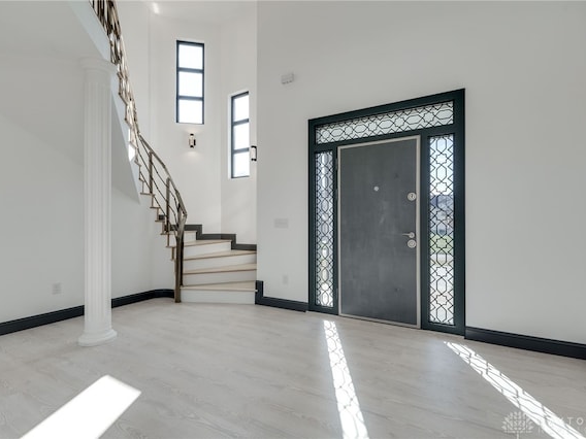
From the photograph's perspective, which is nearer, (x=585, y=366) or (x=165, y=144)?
(x=585, y=366)

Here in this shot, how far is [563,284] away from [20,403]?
4.29m

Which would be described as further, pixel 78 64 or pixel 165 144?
pixel 165 144

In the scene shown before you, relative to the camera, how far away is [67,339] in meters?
3.25

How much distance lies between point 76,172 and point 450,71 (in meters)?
4.47

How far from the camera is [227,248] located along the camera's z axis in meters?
5.94

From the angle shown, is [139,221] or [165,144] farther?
[165,144]

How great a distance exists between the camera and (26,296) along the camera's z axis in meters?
3.58

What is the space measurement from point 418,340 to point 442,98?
8.11ft

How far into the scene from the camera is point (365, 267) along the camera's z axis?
3874 mm

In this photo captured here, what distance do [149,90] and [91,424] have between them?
5.44 meters

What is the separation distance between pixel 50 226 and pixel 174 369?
2.53m

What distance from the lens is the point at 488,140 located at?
319 centimetres

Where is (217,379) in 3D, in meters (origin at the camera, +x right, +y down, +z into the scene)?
(-0.57, 1.20, 2.40)

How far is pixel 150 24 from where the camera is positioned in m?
5.77

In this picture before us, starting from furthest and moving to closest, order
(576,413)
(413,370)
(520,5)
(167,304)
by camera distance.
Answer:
(167,304)
(520,5)
(413,370)
(576,413)

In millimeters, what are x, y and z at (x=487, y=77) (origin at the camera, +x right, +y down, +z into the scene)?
(1886, -1378, 3187)

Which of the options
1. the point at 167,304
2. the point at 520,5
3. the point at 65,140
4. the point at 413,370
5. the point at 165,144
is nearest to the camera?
the point at 413,370

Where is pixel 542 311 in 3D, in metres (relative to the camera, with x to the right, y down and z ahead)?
(2.25, 0.84, 2.98)

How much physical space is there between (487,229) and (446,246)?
0.42 m

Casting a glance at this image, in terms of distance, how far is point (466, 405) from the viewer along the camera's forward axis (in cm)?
208

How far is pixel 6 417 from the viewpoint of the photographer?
6.33 ft

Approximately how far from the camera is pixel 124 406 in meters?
2.04
